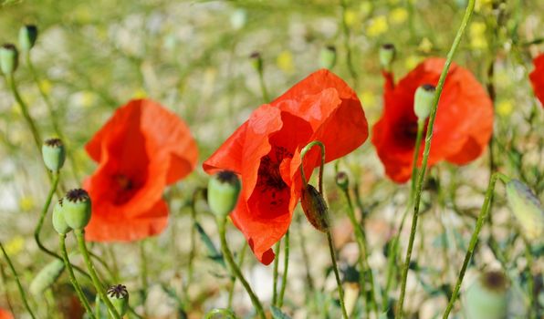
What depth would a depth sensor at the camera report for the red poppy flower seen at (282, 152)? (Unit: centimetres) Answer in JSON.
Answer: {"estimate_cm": 51.5}
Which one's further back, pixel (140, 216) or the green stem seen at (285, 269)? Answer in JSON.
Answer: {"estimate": "pixel (140, 216)"}
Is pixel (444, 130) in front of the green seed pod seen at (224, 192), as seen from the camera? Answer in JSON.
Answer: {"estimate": false}
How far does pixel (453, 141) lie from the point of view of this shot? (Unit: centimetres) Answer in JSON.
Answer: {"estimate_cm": 59.0}
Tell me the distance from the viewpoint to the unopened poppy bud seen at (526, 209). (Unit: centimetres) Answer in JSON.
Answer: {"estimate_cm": 44.7}
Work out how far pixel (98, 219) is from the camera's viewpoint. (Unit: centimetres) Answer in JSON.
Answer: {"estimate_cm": 59.7}
